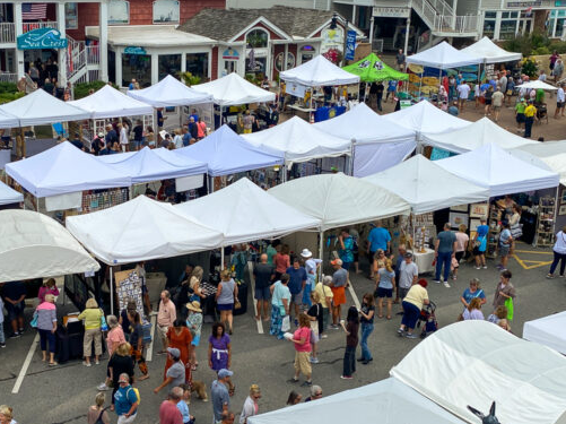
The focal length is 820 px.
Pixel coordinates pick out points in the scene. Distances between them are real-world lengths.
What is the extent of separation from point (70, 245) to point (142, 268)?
1.61m

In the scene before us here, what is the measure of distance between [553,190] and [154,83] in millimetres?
20916

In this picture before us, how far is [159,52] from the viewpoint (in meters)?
36.6

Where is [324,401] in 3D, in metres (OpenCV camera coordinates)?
(0.50, 2.30, 9.98)

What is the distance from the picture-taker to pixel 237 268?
17200 millimetres

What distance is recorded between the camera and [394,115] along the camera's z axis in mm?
25695

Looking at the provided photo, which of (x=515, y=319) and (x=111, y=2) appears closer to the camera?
(x=515, y=319)

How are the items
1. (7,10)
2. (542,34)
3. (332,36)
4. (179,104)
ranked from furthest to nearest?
(542,34) > (332,36) > (7,10) > (179,104)

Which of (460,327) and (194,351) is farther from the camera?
(194,351)

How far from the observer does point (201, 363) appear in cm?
1482

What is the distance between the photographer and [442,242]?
18.5 metres

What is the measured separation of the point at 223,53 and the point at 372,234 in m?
21.9

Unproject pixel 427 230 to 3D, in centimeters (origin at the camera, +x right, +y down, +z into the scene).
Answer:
(339, 43, 1976)

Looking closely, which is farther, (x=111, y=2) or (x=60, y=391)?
(x=111, y=2)

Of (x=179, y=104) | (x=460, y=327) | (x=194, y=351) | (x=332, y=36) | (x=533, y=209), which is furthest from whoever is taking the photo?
(x=332, y=36)

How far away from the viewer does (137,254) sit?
1513 centimetres

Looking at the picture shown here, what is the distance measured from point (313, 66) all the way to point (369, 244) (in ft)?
46.9

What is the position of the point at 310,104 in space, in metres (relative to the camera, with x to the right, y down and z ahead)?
(1.08, -4.42, 34.10)

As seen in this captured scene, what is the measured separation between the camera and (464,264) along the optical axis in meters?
20.3

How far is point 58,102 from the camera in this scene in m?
25.7

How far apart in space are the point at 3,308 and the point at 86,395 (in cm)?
294

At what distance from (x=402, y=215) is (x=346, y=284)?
260cm

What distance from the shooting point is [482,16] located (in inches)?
1858
